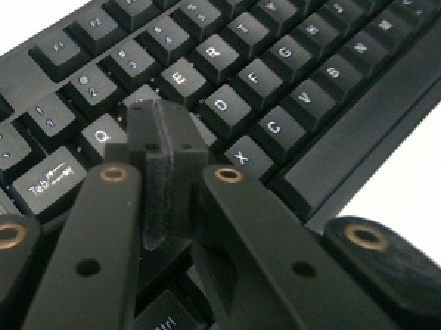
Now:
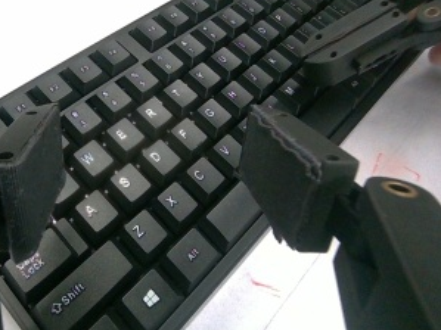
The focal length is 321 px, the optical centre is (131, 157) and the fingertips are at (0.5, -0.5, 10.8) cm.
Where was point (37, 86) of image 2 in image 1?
[76, 21]
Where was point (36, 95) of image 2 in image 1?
[74, 32]
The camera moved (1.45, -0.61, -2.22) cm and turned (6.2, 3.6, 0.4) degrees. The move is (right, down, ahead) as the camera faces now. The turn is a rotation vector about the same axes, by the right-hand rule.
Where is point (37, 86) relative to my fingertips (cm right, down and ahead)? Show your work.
In image 1: (76, 21)
Lens distortion: small
Without the rotation = (76, 21) rotated by (-6.2, -3.6, -0.4) degrees = (57, 59)
Parallax in y = 59 - 86 = -27 px
Pixels from centre = 59 - 157 = -98 px
Depth = (focal length * move down - pixels from centre * move ahead) / parallax = (321 * (-0.61) - (-98) * (-2.22)) / (-27) = (-195.81 - 217.56) / (-27) = -413.37 / (-27) = 15.3 cm
Right of the camera = (x - centre x) * depth / focal length = (37 - 131) * 15.3 / 321 = -4.5 cm
Down from the camera = (y - centre y) * depth / focal length = (86 - 157) * 15.3 / 321 = -3.4 cm
From the fingertips = (right, down, depth) - fingertips = (-4.5, -3.4, 15.3) - (0.5, -0.5, 10.8) = (-5.0, -2.9, 4.5) cm
Between the fingers? no
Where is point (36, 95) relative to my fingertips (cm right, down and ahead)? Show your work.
In image 1: (74, 32)
Lens distortion: small
Without the rotation = (74, 32) rotated by (-6.2, -3.6, -0.4) degrees = (55, 70)
Parallax in y = 70 - 95 = -25 px
Pixels from centre = 70 - 157 = -87 px
Depth = (focal length * move down - pixels from centre * move ahead) / parallax = (321 * (-0.61) - (-87) * (-2.22)) / (-25) = (-195.81 - 193.14) / (-25) = -388.95 / (-25) = 15.6 cm
Right of the camera = (x - centre x) * depth / focal length = (36 - 131) * 15.6 / 321 = -4.6 cm
Down from the camera = (y - centre y) * depth / focal length = (95 - 157) * 15.6 / 321 = -3.0 cm
From the fingertips = (right, down, depth) - fingertips = (-4.6, -3.0, 15.6) - (0.5, -0.5, 10.8) = (-5.1, -2.5, 4.8) cm
Between the fingers? no
